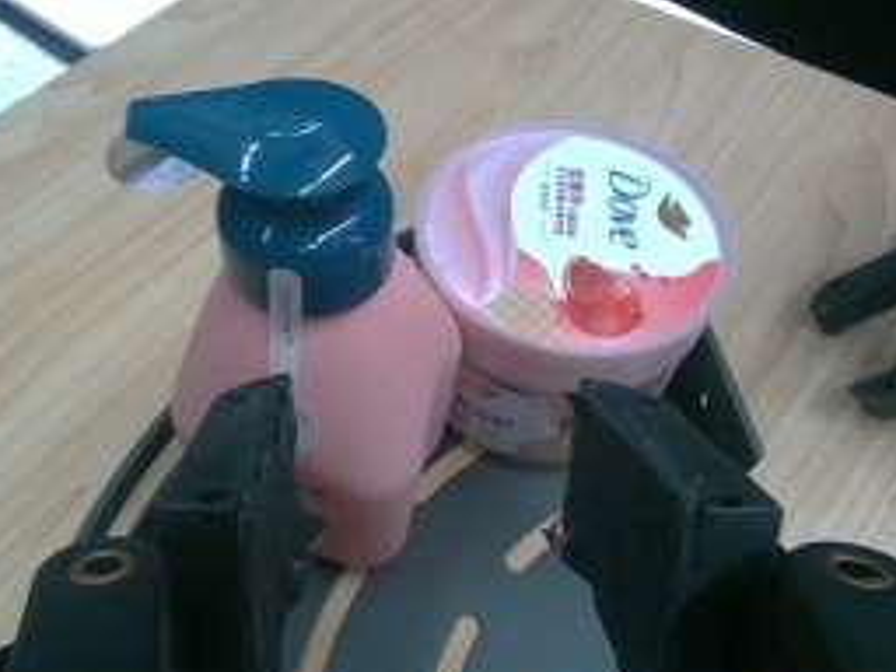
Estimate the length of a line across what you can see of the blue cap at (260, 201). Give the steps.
Actual size ≈ 3.7 cm
Edges: (254, 86), (265, 281)
Size in the image = √((265 − 254)² + (281 − 86)²) = 195 px
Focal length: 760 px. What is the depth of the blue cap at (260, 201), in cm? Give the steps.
Distance from the camera = focal length × actual size / size in the image = 760 × 3.7 / 195 = 14.4 cm
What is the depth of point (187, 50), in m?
0.400
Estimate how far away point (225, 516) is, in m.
0.073
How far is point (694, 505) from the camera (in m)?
0.076
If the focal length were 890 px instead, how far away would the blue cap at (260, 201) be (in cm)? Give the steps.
Distance from the camera = focal length × actual size / size in the image = 890 × 3.7 / 195 = 16.9 cm
